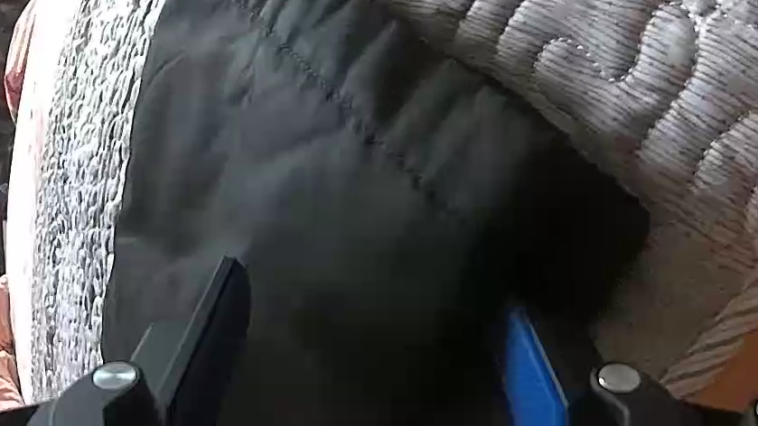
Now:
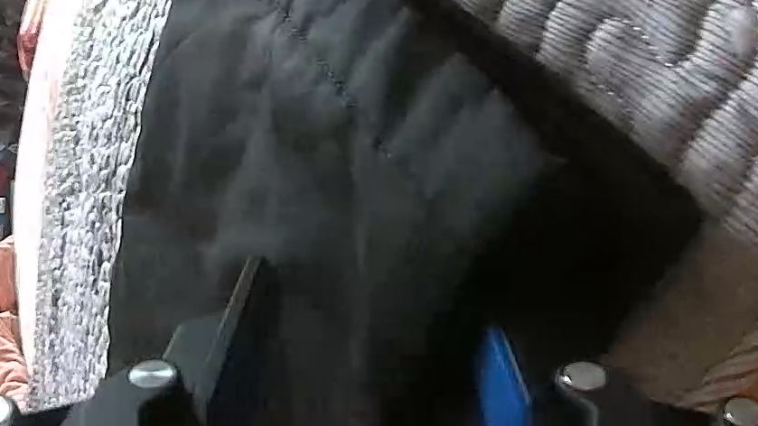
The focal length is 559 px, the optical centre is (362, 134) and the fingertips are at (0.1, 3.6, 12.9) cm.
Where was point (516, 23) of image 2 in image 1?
[468, 48]
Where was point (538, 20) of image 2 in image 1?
[489, 45]
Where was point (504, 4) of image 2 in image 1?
[456, 32]
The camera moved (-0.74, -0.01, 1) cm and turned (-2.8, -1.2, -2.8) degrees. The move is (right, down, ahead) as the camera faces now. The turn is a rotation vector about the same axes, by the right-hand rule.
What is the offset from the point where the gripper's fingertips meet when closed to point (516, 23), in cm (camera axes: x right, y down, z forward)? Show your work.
Match in image 1: (468, 48)
Lens distortion: too large to triangulate
Depth by eye: about 15.3 cm
Right of the camera: about 4.4 cm
Down from the camera: about -3.2 cm
Offset = (right, down, depth) - fingertips = (4.4, -3.2, 15.3) - (0.1, 3.6, 12.9) = (4.3, -6.8, 2.4) cm
Between the fingers? no
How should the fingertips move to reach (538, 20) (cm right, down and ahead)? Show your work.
Match in image 1: (489, 45)
Lens distortion: too large to triangulate
Depth by eye: about 14.7 cm
Right of the camera: about 4.9 cm
Down from the camera: about -3.2 cm
Offset = (right, down, depth) - fingertips = (4.9, -3.2, 14.7) - (0.1, 3.6, 12.9) = (4.8, -6.8, 1.8) cm
Between the fingers? no
